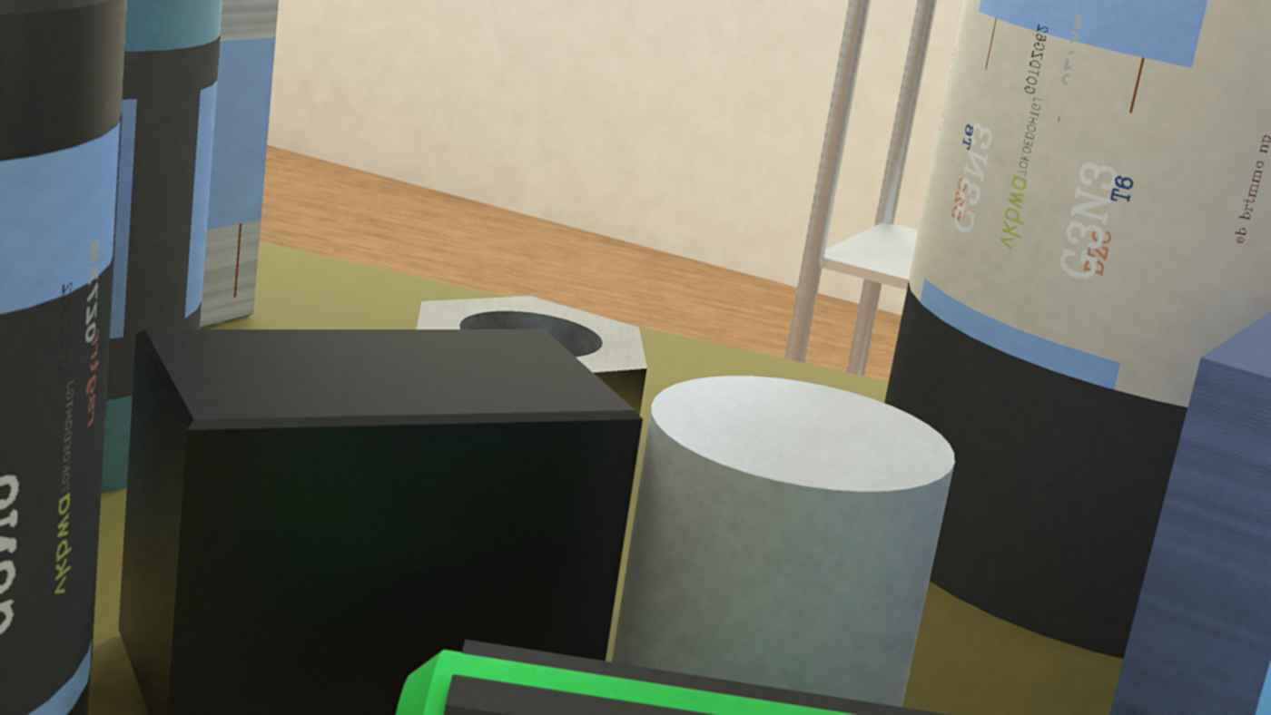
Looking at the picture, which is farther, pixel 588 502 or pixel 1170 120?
pixel 1170 120

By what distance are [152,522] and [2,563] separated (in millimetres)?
43

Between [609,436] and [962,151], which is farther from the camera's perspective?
[962,151]

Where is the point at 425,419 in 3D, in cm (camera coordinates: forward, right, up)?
(20.3, -2.4, -0.7)

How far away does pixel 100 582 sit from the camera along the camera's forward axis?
24.3 centimetres

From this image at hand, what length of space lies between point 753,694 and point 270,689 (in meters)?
0.06

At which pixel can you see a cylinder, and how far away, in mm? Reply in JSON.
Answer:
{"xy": [783, 537], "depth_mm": 202}

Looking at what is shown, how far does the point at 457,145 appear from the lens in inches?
161.40

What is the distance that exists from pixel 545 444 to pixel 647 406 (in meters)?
0.13

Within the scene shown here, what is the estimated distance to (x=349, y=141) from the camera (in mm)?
4230

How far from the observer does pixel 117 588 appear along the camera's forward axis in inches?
9.53

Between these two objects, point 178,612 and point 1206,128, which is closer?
point 178,612

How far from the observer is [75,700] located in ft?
0.61

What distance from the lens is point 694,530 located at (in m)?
0.21

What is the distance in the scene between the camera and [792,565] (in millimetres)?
203

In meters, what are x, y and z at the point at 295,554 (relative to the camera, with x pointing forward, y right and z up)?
(0.202, -0.038, -0.022)

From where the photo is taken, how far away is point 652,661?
21.4cm

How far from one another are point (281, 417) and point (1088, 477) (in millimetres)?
123
